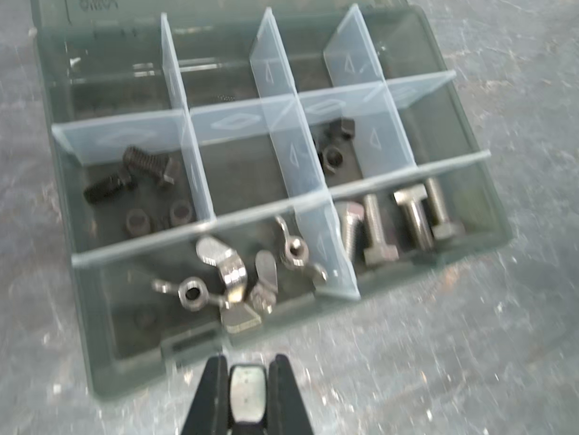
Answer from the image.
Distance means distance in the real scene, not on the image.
* **Distance (the spot at pixel (292, 286), the spot at pixel (154, 171)):** 0.124 m
* **deeper object, the spot at pixel (154, 171) vs the spot at pixel (131, 245):** the spot at pixel (154, 171)
* **farther from viewpoint the spot at pixel (520, 166) vs the spot at pixel (433, 397):** the spot at pixel (520, 166)
* **range the spot at pixel (416, 30) to the spot at pixel (116, 220):** 0.286 m
* **true distance the spot at pixel (433, 397) to the spot at pixel (131, 245):** 0.252 m
* **the spot at pixel (292, 286) z-depth:** 0.239 m
* **depth of the spot at pixel (116, 220):** 0.202 m
